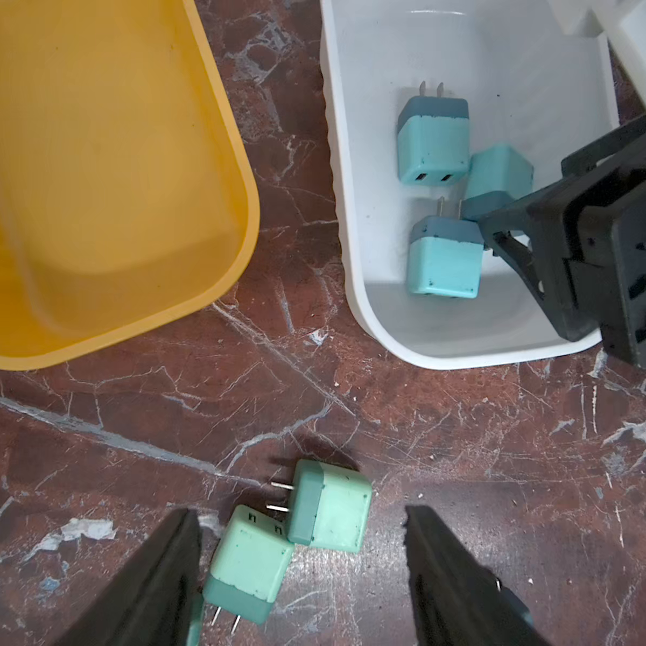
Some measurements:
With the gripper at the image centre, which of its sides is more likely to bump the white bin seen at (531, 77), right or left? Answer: right
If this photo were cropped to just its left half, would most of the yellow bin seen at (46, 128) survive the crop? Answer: yes
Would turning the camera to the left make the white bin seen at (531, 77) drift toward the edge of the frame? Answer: yes
